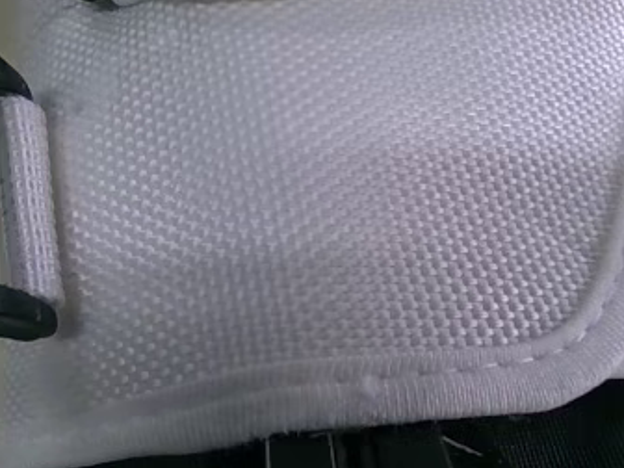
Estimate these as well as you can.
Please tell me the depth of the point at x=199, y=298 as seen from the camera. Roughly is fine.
around 8 cm
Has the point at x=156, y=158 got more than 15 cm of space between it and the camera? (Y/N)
N
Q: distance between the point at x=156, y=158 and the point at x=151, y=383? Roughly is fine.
around 3 cm
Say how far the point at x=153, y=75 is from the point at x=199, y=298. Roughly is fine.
around 3 cm
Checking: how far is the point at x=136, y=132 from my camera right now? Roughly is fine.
around 9 cm
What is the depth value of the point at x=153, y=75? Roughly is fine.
around 9 cm
